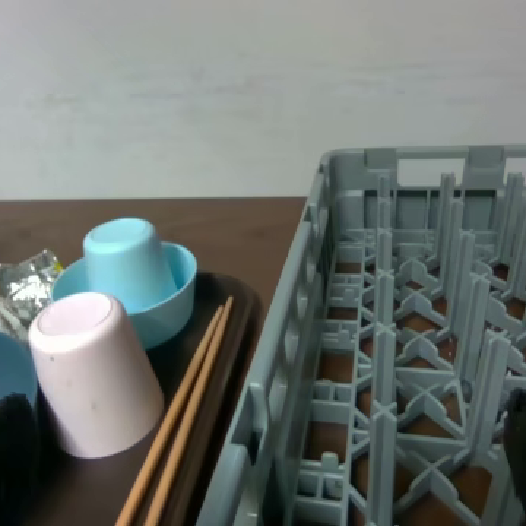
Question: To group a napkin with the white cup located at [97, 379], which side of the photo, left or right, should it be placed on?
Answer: left

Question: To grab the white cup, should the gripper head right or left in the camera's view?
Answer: left

